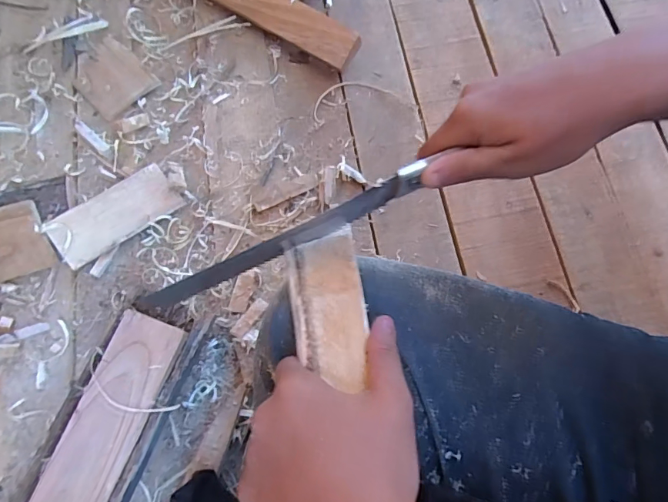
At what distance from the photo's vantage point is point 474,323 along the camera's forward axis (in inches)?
11.54

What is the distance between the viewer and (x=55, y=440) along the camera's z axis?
38.6 centimetres

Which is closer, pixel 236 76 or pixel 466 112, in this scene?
pixel 466 112

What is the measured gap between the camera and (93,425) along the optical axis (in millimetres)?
379

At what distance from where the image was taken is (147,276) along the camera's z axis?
478 mm

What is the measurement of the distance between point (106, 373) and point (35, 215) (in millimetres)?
204

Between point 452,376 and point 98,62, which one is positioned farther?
point 98,62

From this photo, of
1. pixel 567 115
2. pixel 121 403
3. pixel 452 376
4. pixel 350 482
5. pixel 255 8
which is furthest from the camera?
pixel 255 8

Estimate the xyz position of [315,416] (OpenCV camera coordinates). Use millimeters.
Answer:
(-9, 83, 218)

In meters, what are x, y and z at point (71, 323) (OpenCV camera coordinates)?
(-0.284, 0.079, 0.471)

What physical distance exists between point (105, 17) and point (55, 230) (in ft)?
1.10

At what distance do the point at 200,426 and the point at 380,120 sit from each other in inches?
16.10

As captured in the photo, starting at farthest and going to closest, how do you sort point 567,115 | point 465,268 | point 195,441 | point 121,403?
1. point 465,268
2. point 195,441
3. point 121,403
4. point 567,115

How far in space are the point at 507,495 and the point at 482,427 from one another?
0.04 meters

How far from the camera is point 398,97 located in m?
0.56

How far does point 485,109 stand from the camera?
10.01 inches

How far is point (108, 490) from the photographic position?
369 mm

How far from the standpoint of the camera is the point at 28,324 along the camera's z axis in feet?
1.53

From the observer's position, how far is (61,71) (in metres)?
0.57

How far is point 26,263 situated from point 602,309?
634 millimetres

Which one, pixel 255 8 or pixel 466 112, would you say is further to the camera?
pixel 255 8

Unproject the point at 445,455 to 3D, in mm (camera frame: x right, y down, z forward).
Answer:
(67, 124, 263)
